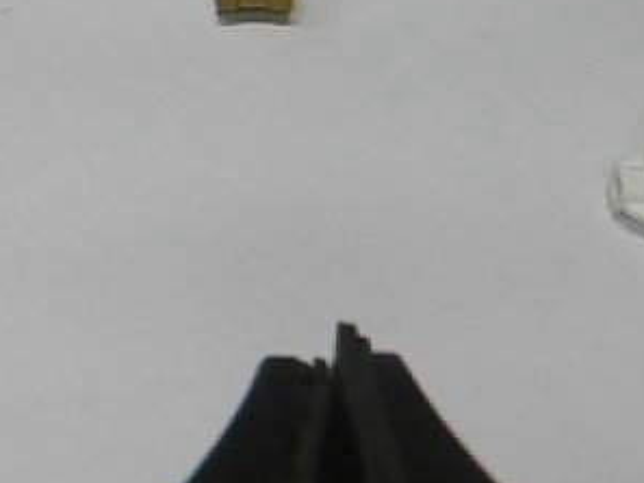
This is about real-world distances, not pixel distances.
What's the straight distance from the spot at pixel <137, 434> over to the spot at pixel <491, 397>?
Answer:
approximately 11.6 centimeters
What's the straight distance from the spot at pixel <335, 24> over to the spot at pixel <276, 183>?
Answer:
approximately 9.6 centimeters
What's the straight distance from the spot at pixel <534, 451> over to the spot at pixel <111, 256>?
Answer:
approximately 16.0 centimeters
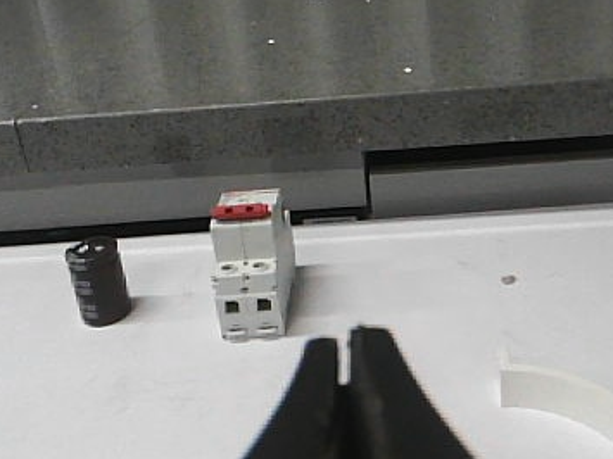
What's the straight distance from the spot at pixel <126, 414> over to the spot at pixel <375, 320>?
Answer:
approximately 14.2 centimeters
What's the straight distance from the spot at pixel <518, 171> over to the spot at pixel <273, 428>?
Answer:
approximately 50.7 centimeters
What's the straight distance from the spot at pixel <415, 216> over to the spot at pixel <289, 446>?
Answer:
approximately 51.8 centimeters
